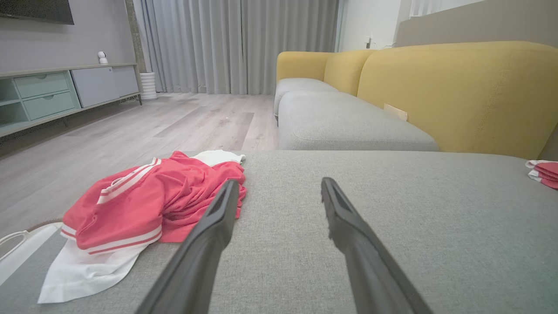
Where along the depth axis is the mustard-yellow padded backrest at column 458, row 87, counting from the camera? -> Around 737 mm.
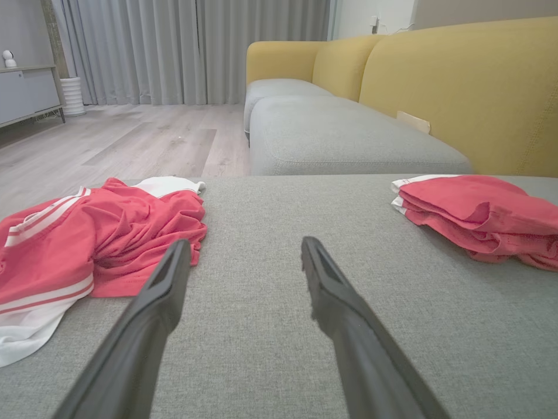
Where along the depth axis is the point at column 461, row 57, counting from the camera? -> Around 931 mm.
